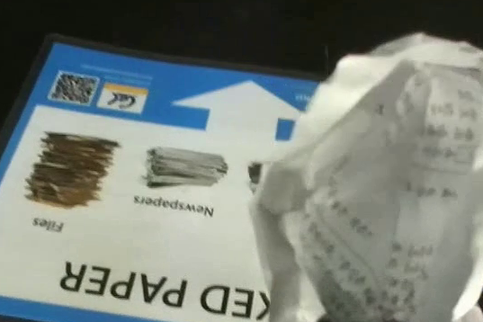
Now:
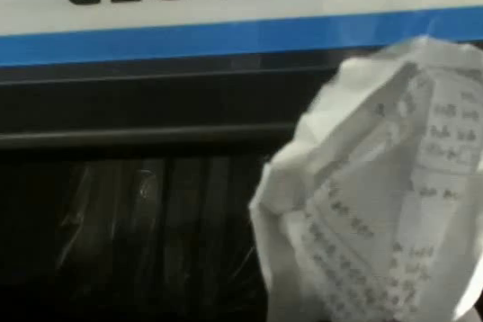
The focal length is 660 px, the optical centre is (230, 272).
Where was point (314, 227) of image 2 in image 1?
moved
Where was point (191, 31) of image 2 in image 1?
[128, 319]
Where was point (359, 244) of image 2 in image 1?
moved
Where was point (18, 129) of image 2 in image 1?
out of view
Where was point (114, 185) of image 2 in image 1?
out of view
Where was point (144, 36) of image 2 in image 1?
[99, 317]
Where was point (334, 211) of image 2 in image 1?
moved
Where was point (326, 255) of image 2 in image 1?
moved
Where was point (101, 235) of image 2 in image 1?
out of view
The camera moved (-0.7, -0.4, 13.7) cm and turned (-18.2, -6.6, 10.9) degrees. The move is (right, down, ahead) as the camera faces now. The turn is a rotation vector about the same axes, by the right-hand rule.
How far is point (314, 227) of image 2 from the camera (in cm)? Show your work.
Match in image 1: it moved, so can't triangulate
Depth by eye ≈ 15.6 cm
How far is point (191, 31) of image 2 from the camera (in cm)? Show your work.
Match in image 1: (128, 319)
Lens distortion: small
Without the rotation = (128, 319) rotated by (18.2, 6.6, -10.9) degrees = (194, 119)
Disparity in y = 119 - 31 = 88 px
Pixels from centre = 119 - 272 = -153 px
Depth = (focal length · move down - pixels from centre · move ahead) / disparity = (660 · (-0.4) - (-153) · 13.7) / 88 = (-264 - (-2096.1)) / 88 = 1832.1 / 88 = 20.8 cm
